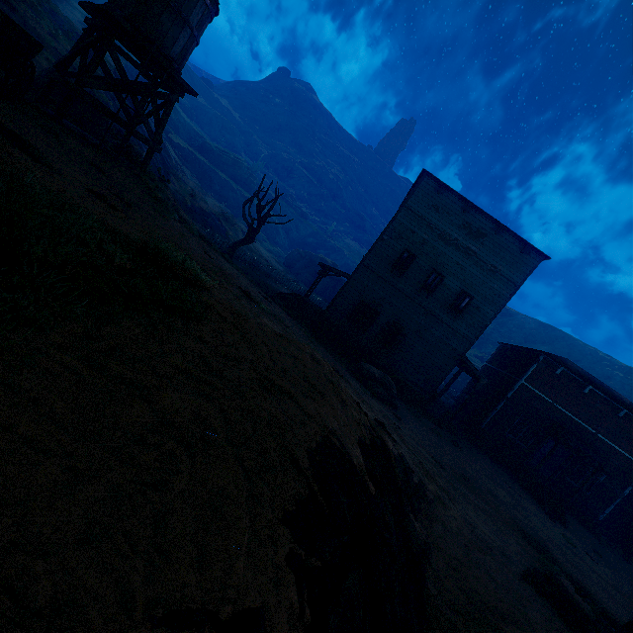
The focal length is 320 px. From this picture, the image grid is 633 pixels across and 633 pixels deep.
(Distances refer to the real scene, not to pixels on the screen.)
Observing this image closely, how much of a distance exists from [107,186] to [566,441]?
76.2ft

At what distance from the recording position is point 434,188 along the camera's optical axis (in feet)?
58.2

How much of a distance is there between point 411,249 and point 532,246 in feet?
21.0

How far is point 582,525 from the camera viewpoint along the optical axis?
1770 centimetres

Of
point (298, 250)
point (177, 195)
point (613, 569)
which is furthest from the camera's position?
point (298, 250)

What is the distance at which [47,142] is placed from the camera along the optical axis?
7102mm

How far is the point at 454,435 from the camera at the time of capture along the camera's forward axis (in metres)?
18.5

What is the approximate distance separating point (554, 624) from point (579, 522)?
15.0 metres

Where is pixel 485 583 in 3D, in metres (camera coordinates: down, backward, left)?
(5.82, -6.91, -3.68)

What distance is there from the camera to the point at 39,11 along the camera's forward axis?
758 inches

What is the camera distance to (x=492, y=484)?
47.3 feet

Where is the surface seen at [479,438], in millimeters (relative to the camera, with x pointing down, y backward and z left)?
(7797, -20203, -10386)

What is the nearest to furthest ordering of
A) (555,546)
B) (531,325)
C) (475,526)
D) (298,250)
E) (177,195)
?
(475,526) < (555,546) < (177,195) < (298,250) < (531,325)

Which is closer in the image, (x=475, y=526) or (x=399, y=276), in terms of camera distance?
(x=475, y=526)

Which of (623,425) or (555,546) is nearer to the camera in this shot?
(555,546)

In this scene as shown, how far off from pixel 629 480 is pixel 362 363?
56.9 ft

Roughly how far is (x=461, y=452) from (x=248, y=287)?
1336 centimetres

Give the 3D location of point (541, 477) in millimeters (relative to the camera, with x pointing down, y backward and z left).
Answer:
(9728, -19156, -13619)

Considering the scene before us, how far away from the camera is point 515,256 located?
17641 mm

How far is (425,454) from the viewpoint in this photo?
39.4 feet

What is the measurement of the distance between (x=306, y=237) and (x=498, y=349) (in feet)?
193

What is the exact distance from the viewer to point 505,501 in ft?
43.5

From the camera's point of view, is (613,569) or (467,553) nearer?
(467,553)
